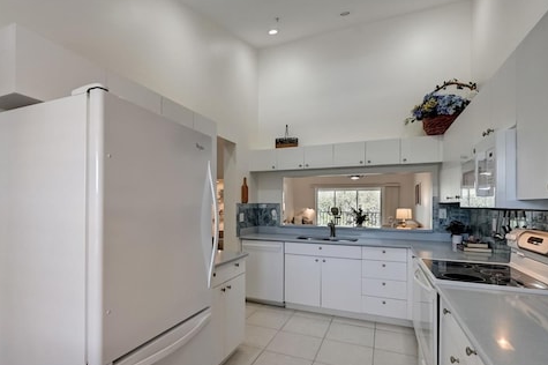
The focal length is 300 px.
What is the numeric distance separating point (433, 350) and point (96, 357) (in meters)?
1.81

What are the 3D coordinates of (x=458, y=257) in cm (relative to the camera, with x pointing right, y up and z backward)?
(149, -62, -254)

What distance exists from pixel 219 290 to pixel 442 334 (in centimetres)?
143

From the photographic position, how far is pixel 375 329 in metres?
3.18

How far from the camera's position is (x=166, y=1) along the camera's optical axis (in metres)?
2.93

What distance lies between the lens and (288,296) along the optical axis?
12.0 feet

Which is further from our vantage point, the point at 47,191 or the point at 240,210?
the point at 240,210

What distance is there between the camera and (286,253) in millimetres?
3734

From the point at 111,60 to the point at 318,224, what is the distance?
123 inches

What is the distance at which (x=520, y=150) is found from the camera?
1.67 meters

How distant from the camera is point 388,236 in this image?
12.8 feet

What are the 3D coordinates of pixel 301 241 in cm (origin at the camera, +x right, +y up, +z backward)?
(32, -75, -367)

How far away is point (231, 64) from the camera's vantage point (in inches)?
154

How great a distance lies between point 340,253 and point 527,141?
2.22 metres

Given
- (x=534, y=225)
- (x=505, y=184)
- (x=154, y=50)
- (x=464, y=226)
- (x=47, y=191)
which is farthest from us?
(x=464, y=226)

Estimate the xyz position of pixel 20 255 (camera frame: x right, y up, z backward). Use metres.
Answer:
(-1.12, -0.32, -1.19)

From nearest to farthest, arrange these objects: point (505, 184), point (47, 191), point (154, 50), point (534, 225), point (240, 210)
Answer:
point (47, 191) < point (505, 184) < point (534, 225) < point (154, 50) < point (240, 210)

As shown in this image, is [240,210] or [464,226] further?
[240,210]

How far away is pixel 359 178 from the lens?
13.3ft

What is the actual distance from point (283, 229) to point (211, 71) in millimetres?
2322

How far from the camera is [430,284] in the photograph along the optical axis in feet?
6.32

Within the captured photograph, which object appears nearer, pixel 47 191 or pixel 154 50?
pixel 47 191

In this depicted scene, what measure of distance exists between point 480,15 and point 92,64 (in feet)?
12.0
